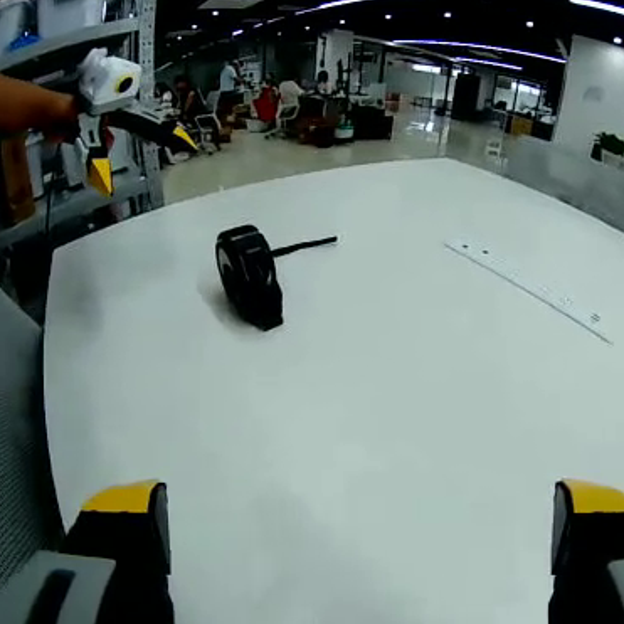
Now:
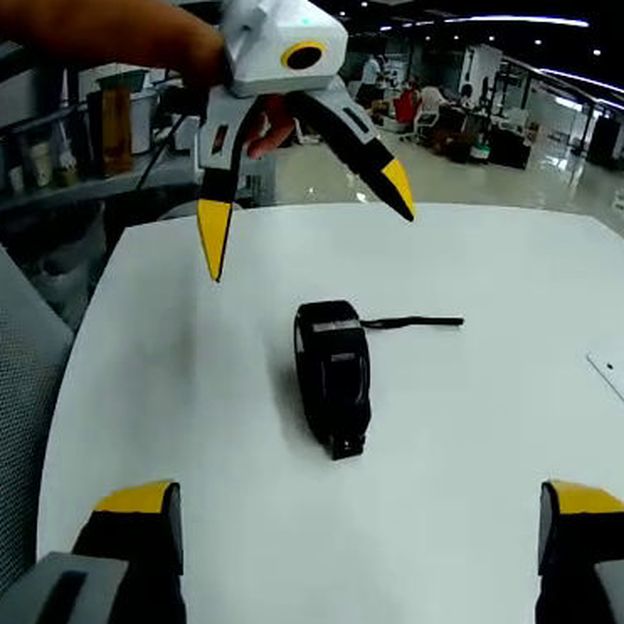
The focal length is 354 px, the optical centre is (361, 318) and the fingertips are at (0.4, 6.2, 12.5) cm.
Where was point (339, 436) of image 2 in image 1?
[264, 316]
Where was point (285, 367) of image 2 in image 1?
[215, 293]
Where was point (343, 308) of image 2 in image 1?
[250, 228]
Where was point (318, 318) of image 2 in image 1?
[234, 234]
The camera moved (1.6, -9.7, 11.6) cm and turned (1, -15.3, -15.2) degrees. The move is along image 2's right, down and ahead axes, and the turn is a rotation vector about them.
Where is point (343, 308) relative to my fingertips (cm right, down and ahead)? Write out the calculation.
In image 1: (250, 228)
Lens distortion: too large to triangulate
Depth by eye ≈ 25.5 cm
Right of the camera = (x - centre x) · depth / focal length = (343 - 361) · 25.5 / 354 = -1.3 cm
Down from the camera = (y - centre y) · depth / focal length = (308 - 318) · 25.5 / 354 = -0.7 cm
Offset = (right, down, depth) - fingertips = (-1.3, -0.7, 25.5) - (0.4, 6.2, 12.5) = (-1.7, -6.9, 13.0) cm
Between the fingers? no
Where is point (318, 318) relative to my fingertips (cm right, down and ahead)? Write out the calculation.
In image 1: (234, 234)
Lens distortion: too large to triangulate
Depth by eye ≈ 24.4 cm
Right of the camera = (x - centre x) · depth / focal length = (318 - 361) · 24.4 / 354 = -3.0 cm
Down from the camera = (y - centre y) · depth / focal length = (318 - 318) · 24.4 / 354 = 0.0 cm
Offset = (right, down, depth) - fingertips = (-3.0, 0.0, 24.4) - (0.4, 6.2, 12.5) = (-3.4, -6.2, 11.9) cm
Between the fingers? no
